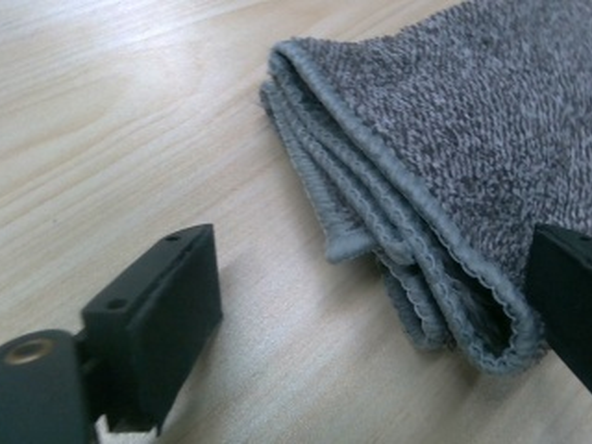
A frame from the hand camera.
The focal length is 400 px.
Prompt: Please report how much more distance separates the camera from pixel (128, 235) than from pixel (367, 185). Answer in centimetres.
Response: 2.6 cm

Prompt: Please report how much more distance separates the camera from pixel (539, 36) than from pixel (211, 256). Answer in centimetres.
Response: 3.8 cm

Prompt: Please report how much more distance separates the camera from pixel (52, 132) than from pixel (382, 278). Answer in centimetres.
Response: 2.4 cm

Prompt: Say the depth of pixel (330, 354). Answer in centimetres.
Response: 9.9 cm

